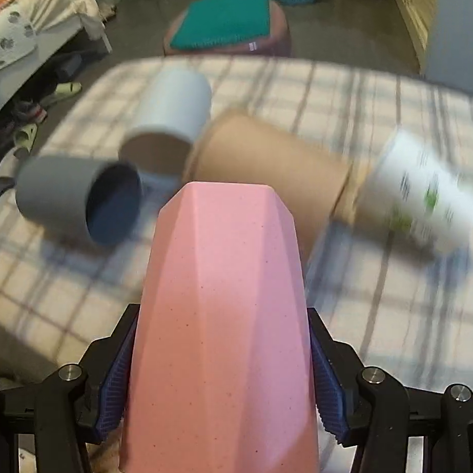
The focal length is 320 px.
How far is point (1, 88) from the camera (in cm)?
97.6
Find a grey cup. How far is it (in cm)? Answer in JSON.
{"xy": [67, 206], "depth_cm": 20.8}
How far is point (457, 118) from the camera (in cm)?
26.5
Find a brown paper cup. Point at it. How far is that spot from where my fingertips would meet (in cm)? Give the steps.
Where the fingertips would meet: pixel (225, 317), depth ≈ 12.9 cm
Brown paper cup: pixel (241, 148), depth ≈ 18.1 cm
Ahead = object depth - fingertip depth = 18.1 - 12.9 = 5.2 cm
Right of the fingertips ≈ 1.0 cm
Down from the fingertips ≈ -8.4 cm
Straight-line distance = √(ahead² + right² + down²) = √(5.2² + 1.0² + (-8.4)²) = 9.9 cm
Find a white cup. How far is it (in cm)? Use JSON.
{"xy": [411, 192], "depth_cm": 17.4}
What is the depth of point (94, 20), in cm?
127.0
